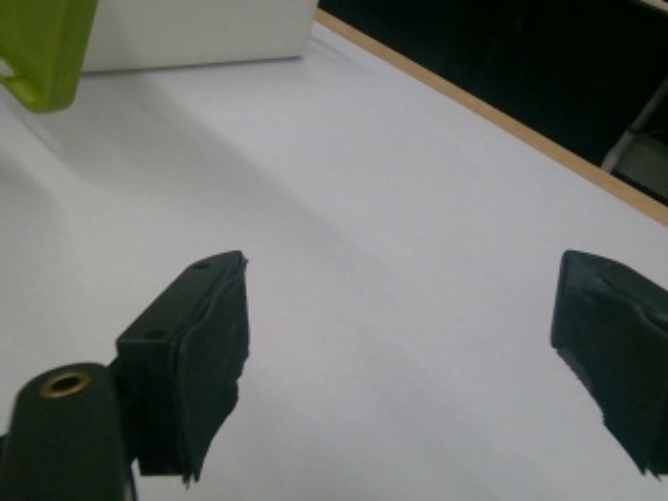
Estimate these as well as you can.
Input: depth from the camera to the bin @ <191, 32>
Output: Looks like 13.3 inches.
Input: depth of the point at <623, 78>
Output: Looks like 57.8 inches.
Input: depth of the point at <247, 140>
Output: Looks like 11.9 inches.
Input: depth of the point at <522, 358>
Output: Looks like 8.5 inches.
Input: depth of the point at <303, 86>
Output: Looks like 15.3 inches.
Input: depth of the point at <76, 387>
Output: Looks like 2.6 inches.
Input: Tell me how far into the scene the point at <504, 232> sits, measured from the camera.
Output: Roughly 11.5 inches from the viewpoint.
